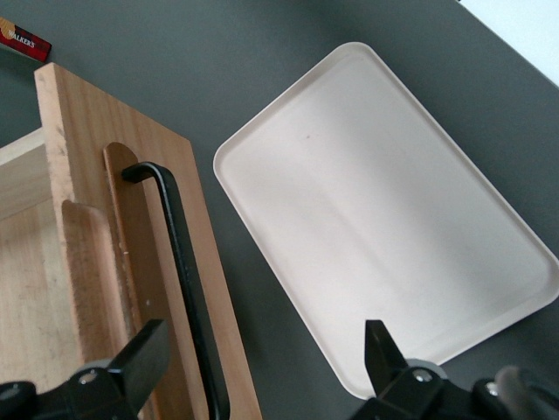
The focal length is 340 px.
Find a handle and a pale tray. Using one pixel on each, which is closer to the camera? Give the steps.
Handle: pixel (142, 171), depth ≈ 19.1 cm
Pale tray: pixel (376, 222), depth ≈ 40.8 cm
Compare the depths: 19.1 < 40.8
Answer: handle
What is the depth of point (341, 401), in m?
0.402
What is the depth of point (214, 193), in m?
0.486
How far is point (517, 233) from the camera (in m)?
0.359
